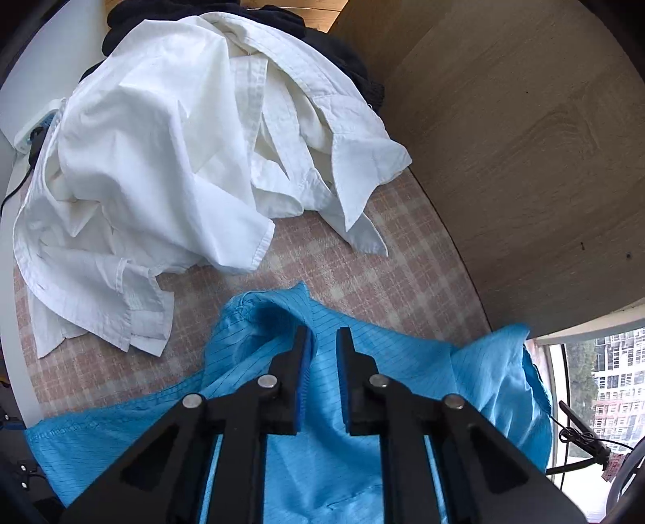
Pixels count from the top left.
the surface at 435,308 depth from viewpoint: 241 millimetres
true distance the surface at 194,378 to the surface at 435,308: 234 millimetres
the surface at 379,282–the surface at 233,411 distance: 188 millimetres
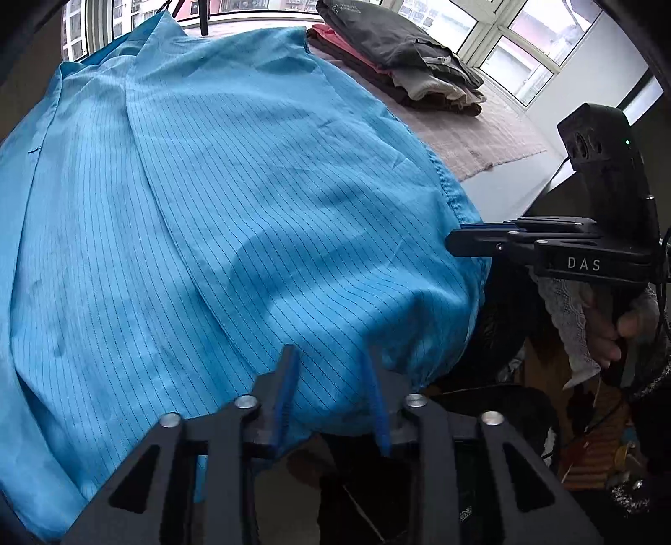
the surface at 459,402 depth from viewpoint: 522 millimetres
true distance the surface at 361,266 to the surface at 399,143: 139 millimetres
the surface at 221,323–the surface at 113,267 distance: 79 millimetres
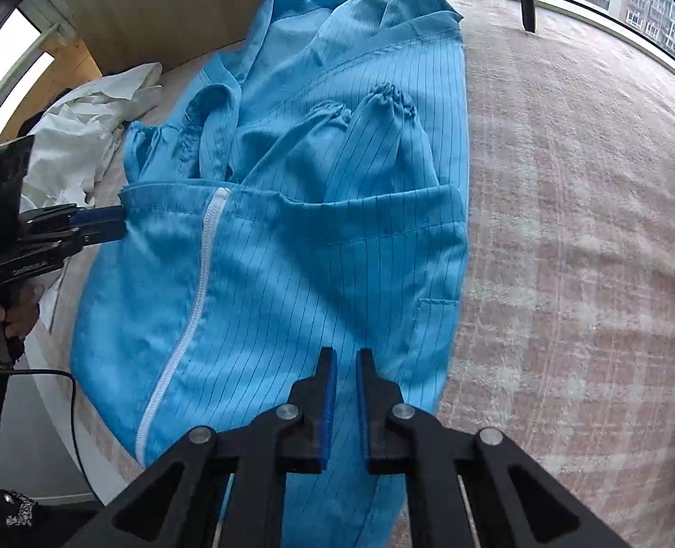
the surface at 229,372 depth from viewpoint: 127 millimetres
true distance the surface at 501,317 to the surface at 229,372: 143 millimetres
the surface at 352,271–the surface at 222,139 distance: 138 millimetres
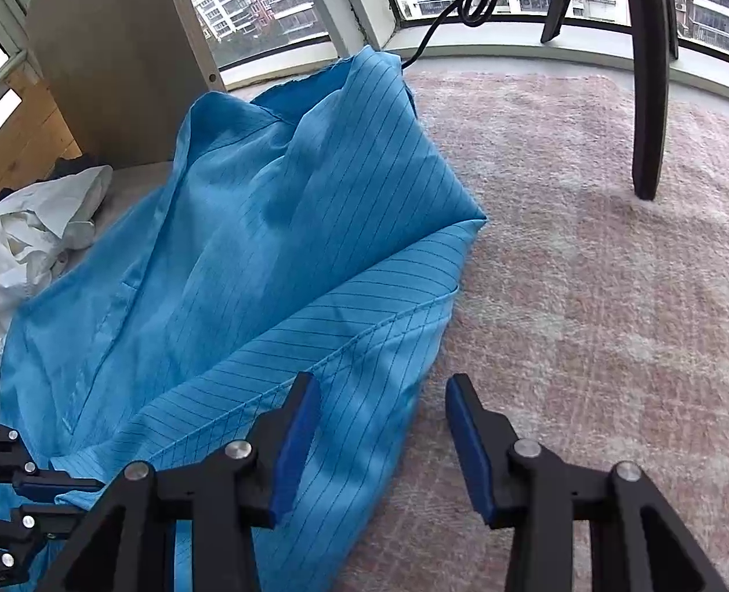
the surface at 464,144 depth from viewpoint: 179 millimetres
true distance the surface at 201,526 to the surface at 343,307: 95 millimetres
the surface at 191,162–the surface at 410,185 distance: 192 millimetres
